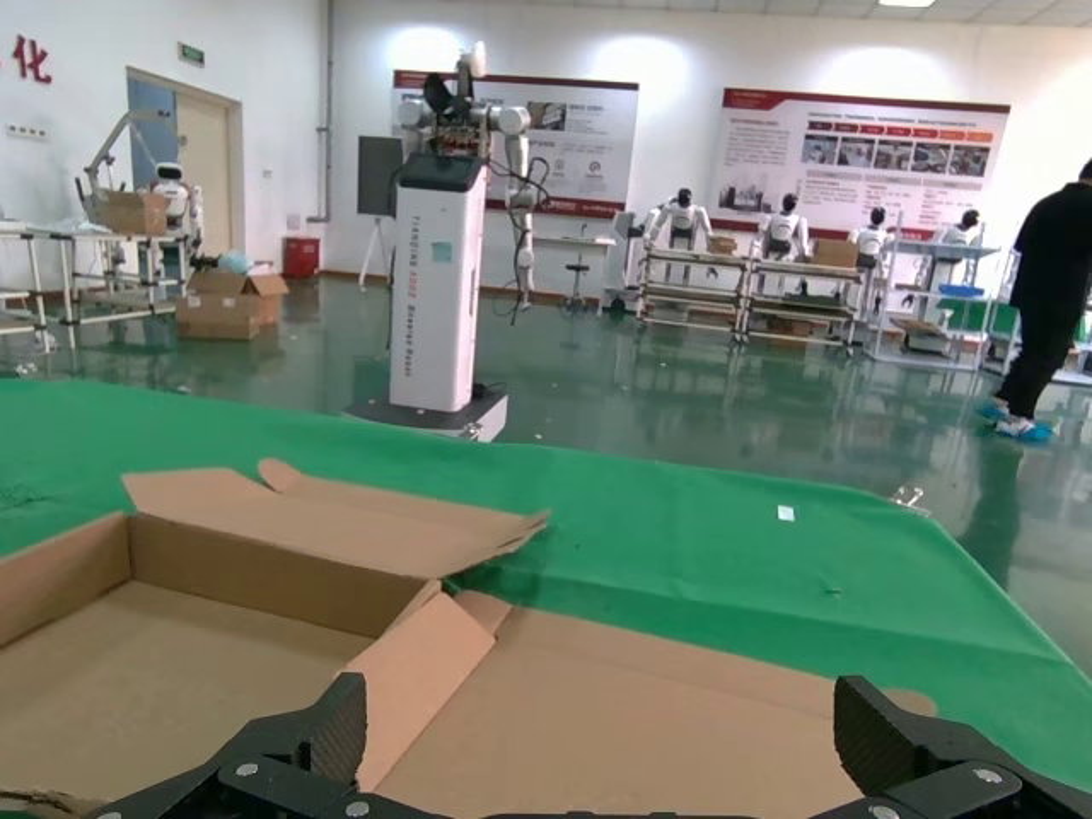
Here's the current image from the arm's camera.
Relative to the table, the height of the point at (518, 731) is 3 cm.
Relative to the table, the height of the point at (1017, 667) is 0 cm.
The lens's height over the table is 29 cm.
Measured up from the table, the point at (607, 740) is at 2 cm.
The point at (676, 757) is 2 cm above the table.
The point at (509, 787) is 4 cm above the table.
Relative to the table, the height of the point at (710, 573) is 0 cm.
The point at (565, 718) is 2 cm above the table.
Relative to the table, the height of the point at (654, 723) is 2 cm.
